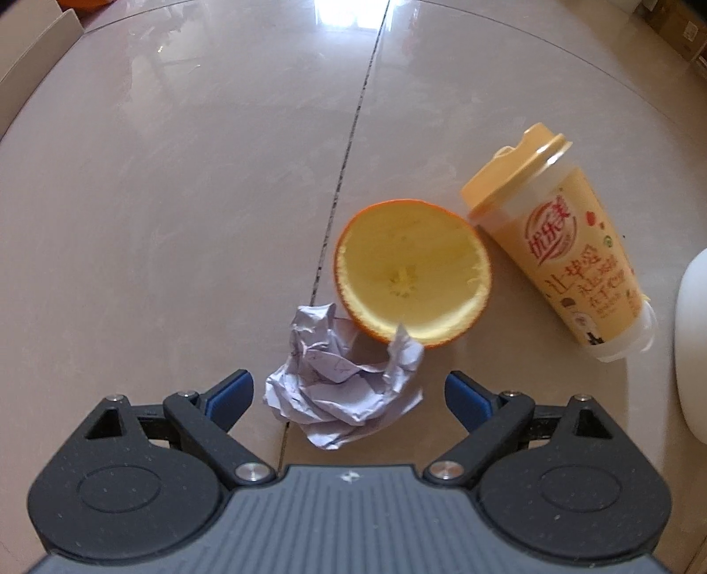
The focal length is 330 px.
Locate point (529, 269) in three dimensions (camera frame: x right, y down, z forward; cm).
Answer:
(10.1, -1.6, 16.9)

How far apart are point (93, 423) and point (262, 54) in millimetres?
318

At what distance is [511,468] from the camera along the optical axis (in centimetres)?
5.7

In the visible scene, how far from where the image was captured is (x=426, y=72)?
23.7cm

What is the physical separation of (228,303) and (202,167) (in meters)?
0.108

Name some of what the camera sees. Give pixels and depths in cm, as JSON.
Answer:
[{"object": "yellow drink cup", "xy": [570, 247], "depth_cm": 14.1}]

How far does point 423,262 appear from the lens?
0.561 ft

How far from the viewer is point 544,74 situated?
9.88 inches

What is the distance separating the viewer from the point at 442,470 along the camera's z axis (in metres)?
0.061

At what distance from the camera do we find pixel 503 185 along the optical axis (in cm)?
14.1

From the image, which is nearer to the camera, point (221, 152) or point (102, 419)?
point (102, 419)

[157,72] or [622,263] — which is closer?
[622,263]

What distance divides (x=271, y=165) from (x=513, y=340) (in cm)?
20.0

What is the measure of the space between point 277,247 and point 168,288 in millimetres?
78

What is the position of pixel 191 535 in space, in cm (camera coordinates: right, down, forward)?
(-2.7, 4.1, 3.9)

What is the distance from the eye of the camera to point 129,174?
20.7 cm

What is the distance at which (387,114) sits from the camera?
0.223 meters

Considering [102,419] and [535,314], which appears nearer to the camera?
[102,419]
